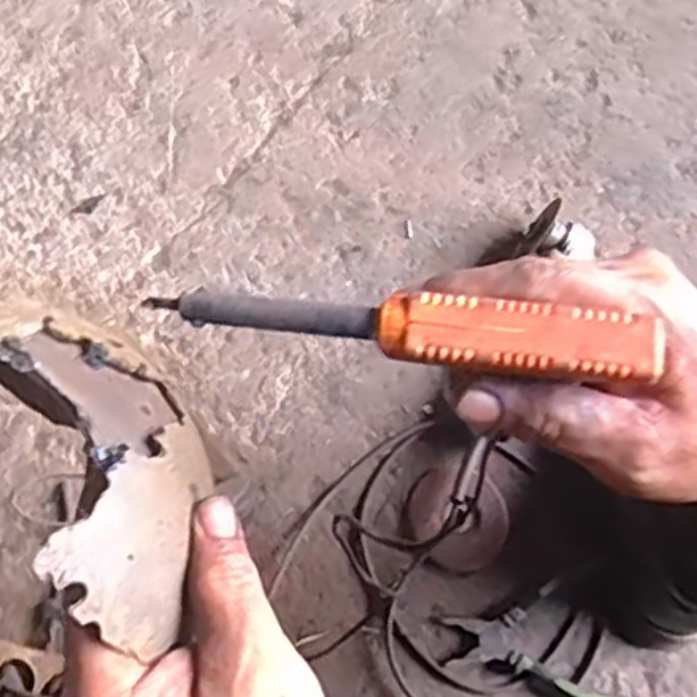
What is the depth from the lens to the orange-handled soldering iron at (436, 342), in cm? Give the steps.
Edges: (147, 306), (664, 352)
Real size across the view ≈ 17.3 cm
Apparent size = √((664 - 147)² + (352 - 306)²) = 519 px
Focal length ≈ 830 px
Distance from the camera = focal length × real size / apparent size = 830 × 17.3 / 519 = 27.7 cm
